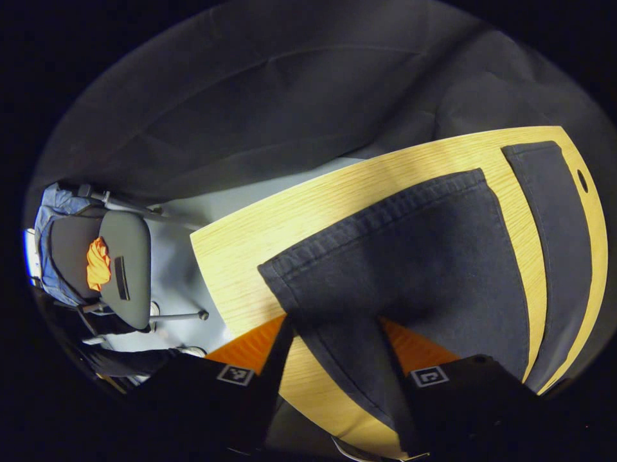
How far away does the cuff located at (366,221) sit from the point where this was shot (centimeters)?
14 centimeters or so.
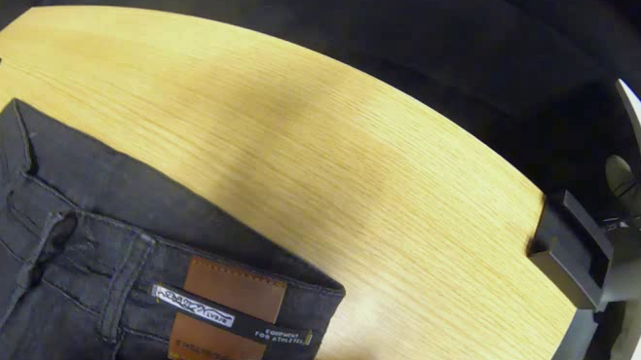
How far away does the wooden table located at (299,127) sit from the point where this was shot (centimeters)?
18 centimeters or so.
